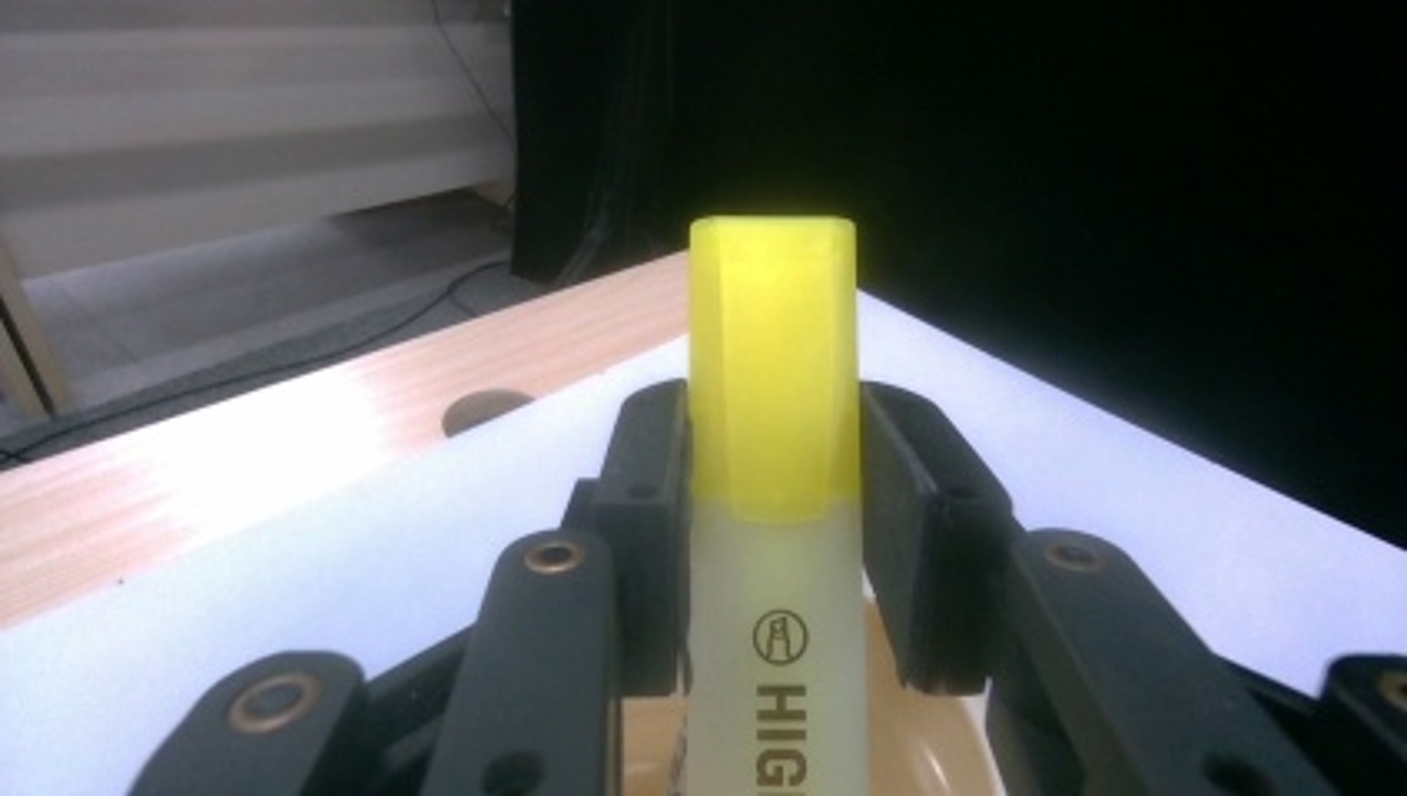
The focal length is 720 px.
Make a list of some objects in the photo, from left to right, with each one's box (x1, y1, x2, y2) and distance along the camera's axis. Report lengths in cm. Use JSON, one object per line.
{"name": "white paper sheet", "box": [0, 298, 1407, 796], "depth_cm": 24.0}
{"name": "black curtain", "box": [587, 0, 1407, 544], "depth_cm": 60.2}

